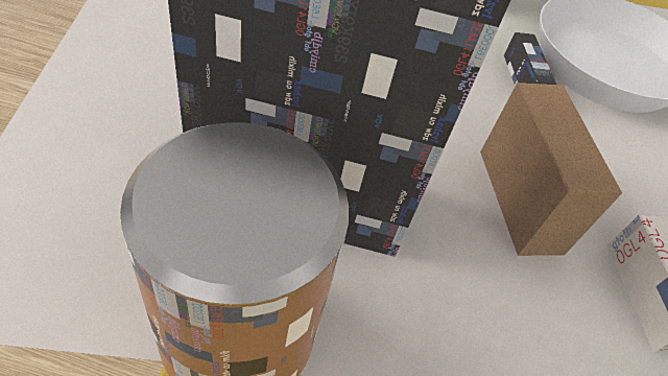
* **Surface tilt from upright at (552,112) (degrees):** 90 degrees
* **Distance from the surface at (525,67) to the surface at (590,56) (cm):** 9.2 cm
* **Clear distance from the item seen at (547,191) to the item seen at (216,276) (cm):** 12.9 cm
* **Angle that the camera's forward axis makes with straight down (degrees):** 40 degrees
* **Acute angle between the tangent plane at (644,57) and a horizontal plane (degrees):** 0 degrees
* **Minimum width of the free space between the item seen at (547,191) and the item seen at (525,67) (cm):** 5.1 cm
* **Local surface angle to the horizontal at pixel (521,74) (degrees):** 90 degrees
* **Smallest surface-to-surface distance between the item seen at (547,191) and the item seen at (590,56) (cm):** 8.5 cm
